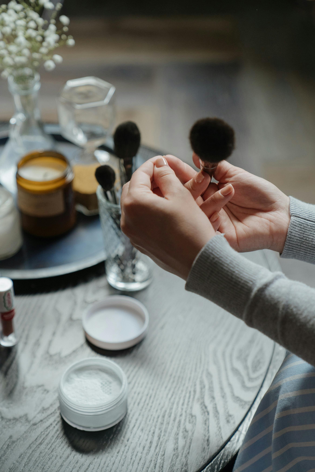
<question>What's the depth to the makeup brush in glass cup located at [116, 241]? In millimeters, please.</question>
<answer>The makeup brush in glass cup located at [116, 241] sits about 832 millimeters away.</answer>
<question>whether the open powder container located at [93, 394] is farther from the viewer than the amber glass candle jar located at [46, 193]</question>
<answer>no</answer>
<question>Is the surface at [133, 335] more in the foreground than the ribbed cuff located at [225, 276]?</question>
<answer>no</answer>
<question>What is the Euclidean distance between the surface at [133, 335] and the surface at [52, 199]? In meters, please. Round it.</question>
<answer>The distance is about 0.21 meters.</answer>
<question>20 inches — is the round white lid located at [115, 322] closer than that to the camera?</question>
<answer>no</answer>
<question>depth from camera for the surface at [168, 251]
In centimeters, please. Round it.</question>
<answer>It's roughly 63 centimeters from the lens.</answer>
